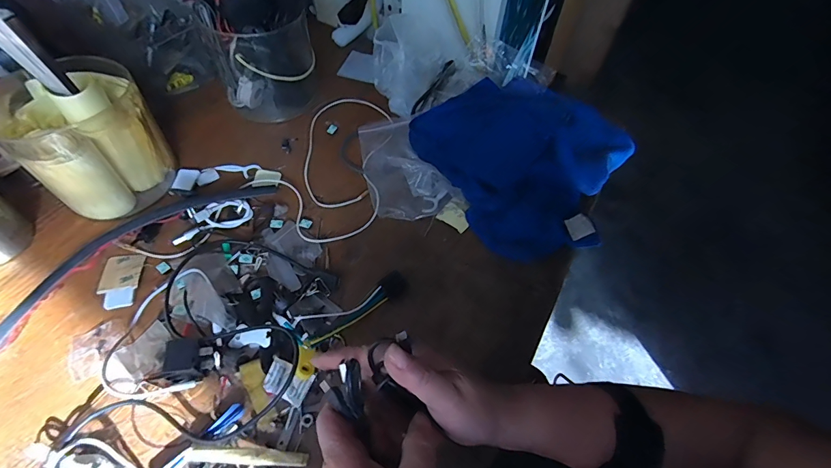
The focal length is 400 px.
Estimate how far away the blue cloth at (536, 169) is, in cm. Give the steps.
Endpoints: (411, 148), (635, 148)
Physical span ~ 26.9 cm
Span in pixels = 635 - 411 = 224 px
Distance from the camera = focal length * physical span / span in pixels = 400 * 26.9 / 224 = 48.0 cm
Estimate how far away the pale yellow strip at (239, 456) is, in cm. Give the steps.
Endpoints: (185, 454), (308, 459)
Physical span ~ 9.8 cm
Span in pixels = sqrt((308 - 185)**2 + (459 - 454)**2) = 123 px
Distance from the camera = focal length * physical span / span in pixels = 400 * 9.8 / 123 = 31.9 cm
